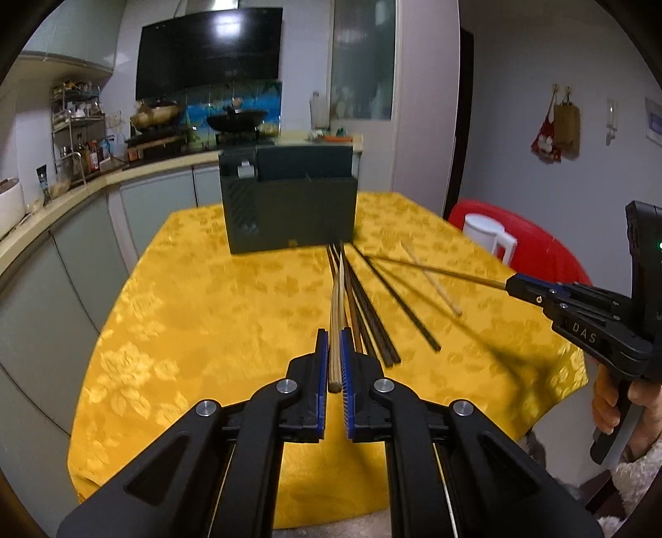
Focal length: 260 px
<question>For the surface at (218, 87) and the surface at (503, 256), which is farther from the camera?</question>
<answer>the surface at (218, 87)</answer>
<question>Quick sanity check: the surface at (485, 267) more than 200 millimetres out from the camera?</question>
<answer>Yes.</answer>
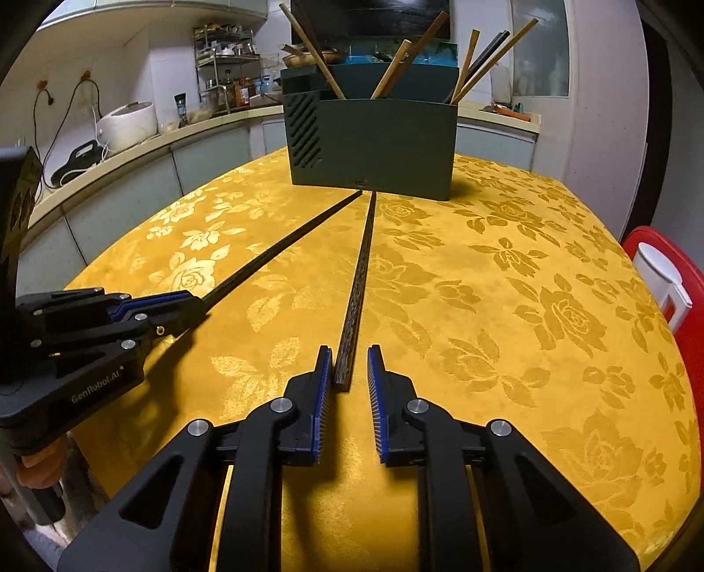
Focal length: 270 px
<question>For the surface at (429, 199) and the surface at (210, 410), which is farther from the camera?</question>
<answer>the surface at (429, 199)</answer>
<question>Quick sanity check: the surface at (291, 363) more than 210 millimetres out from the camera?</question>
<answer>No.</answer>
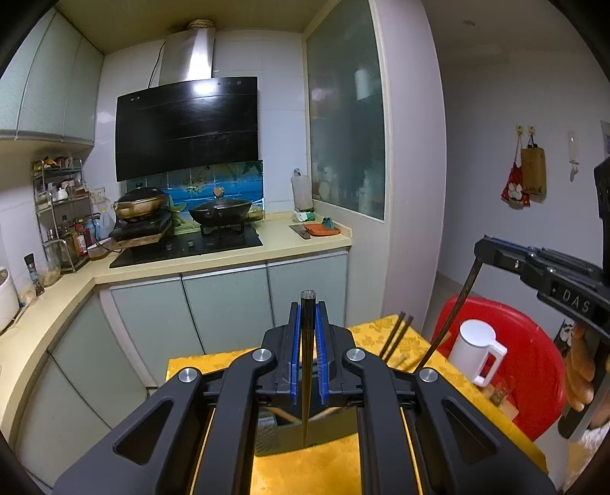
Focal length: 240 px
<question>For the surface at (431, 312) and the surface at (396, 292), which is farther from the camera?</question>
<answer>the surface at (431, 312)</answer>
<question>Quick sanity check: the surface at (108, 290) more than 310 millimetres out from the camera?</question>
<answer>Yes.</answer>
